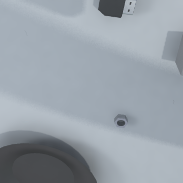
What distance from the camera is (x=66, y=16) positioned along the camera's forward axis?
0.217 metres

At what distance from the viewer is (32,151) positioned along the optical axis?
0.307m

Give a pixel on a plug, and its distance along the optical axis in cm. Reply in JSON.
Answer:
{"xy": [117, 7], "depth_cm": 19.9}

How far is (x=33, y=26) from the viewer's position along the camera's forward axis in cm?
22.4

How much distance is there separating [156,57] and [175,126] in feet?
0.284

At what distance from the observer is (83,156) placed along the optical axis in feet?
1.036

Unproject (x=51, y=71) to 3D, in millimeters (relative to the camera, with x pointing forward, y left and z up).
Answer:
(249, 41, 20)

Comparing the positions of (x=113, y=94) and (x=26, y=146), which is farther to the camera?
(x=26, y=146)

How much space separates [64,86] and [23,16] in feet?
0.266

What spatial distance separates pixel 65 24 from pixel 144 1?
0.224 feet

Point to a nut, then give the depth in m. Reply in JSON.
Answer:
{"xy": [121, 123], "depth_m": 0.276}

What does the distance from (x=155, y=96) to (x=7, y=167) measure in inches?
8.58

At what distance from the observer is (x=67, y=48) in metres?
0.234

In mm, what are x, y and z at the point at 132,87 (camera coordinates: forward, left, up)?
(252, -41, 4)

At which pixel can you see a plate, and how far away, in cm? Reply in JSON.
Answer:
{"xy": [34, 166], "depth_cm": 32.9}

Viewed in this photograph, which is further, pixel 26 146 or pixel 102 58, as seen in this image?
pixel 26 146

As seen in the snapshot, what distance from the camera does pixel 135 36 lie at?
0.223 metres

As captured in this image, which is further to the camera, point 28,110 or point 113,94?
point 28,110

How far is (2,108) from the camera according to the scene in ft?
0.927

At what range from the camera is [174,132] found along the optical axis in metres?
0.280
